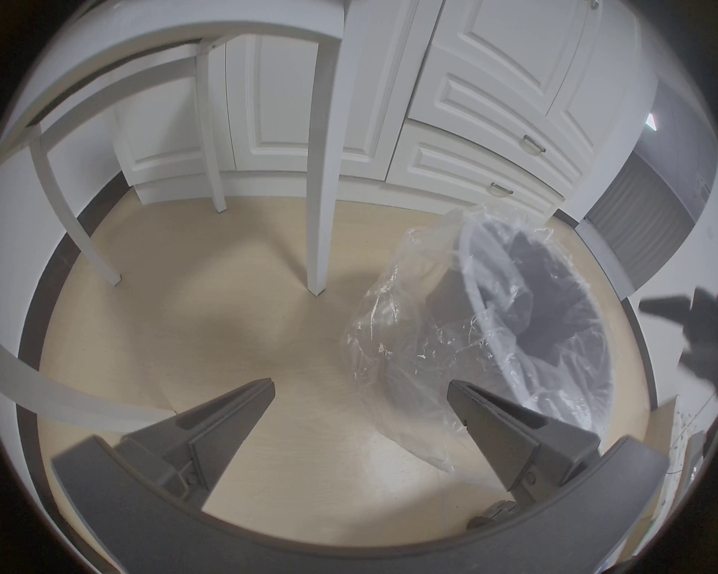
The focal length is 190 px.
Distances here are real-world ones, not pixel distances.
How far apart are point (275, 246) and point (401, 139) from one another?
1.291 feet

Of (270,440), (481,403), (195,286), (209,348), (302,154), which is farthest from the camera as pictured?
(302,154)

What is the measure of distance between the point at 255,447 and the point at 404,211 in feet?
2.18

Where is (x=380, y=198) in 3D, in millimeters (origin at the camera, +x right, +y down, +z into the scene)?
(63, -269, 550)

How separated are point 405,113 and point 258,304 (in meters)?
0.51

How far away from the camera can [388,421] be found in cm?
25.8

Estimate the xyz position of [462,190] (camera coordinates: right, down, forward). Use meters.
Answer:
(0.327, -0.307, 0.527)

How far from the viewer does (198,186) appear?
0.42 meters

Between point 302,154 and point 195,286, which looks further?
point 302,154

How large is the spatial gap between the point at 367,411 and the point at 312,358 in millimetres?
119

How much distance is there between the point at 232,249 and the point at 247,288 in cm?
11.6

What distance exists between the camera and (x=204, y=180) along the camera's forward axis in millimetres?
407

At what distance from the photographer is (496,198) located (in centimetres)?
54.9

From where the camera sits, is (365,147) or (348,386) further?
(365,147)

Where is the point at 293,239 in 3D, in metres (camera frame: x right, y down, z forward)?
(-0.148, -0.109, 0.421)

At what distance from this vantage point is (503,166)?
0.44 metres

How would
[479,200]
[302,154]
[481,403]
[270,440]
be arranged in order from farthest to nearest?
[479,200], [302,154], [270,440], [481,403]

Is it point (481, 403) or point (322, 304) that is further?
point (322, 304)

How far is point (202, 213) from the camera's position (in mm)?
414

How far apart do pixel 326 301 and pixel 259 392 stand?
0.900 ft

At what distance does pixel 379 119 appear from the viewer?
1.158ft

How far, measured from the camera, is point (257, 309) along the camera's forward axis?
1.029 feet

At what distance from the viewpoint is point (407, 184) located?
507 mm
